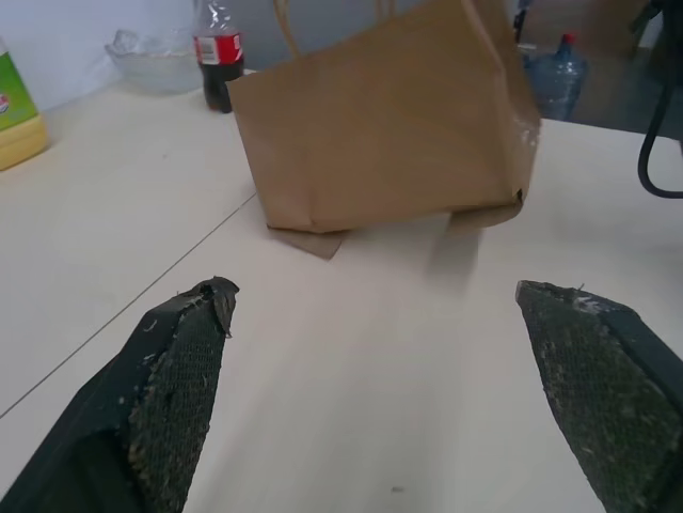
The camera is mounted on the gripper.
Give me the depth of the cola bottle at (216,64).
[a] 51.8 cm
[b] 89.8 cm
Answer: a
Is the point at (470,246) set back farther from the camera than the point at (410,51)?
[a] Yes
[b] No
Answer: a
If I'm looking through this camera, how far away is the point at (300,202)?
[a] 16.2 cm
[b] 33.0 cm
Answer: b
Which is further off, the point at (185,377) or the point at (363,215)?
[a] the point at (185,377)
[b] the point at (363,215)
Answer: b
